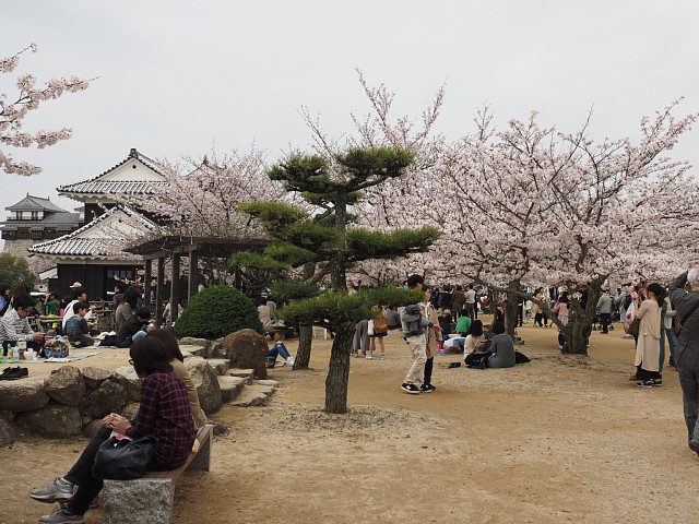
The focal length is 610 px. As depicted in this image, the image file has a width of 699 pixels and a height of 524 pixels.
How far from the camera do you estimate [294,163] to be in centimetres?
774

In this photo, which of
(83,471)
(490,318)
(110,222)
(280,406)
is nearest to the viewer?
(83,471)

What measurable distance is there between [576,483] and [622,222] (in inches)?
331

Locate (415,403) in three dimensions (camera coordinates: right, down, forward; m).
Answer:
(0.95, 2.04, 8.88)

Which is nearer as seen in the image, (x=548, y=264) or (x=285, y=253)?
(x=285, y=253)

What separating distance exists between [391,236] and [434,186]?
956cm

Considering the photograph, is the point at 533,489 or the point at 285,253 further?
the point at 285,253

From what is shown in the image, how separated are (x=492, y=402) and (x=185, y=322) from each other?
5938mm

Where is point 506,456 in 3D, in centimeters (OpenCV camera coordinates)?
(154, 192, 604)

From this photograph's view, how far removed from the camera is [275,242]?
9945 millimetres

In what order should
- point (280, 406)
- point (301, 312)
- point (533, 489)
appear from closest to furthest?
point (533, 489) < point (301, 312) < point (280, 406)

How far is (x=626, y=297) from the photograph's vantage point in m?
20.5

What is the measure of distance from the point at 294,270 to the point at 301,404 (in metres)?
11.3

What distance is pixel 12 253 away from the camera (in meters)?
54.8

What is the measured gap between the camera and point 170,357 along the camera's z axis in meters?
4.36

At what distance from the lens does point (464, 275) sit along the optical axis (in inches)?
567

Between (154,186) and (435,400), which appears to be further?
(154,186)

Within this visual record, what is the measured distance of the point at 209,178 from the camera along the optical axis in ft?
73.2

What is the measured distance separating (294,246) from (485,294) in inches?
1334

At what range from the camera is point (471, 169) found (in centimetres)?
1360

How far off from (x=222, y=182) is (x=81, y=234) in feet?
30.6

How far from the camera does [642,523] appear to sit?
14.1 feet

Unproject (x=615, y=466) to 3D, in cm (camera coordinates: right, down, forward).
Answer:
(248, 191, 573)
